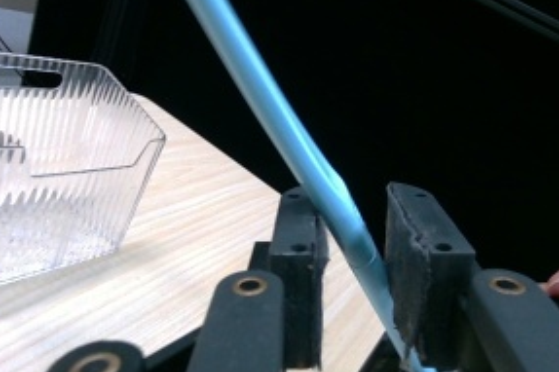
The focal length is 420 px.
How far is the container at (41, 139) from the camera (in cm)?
27.9
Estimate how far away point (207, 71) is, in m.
1.08
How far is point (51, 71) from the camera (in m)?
0.29
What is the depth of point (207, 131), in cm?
111.0
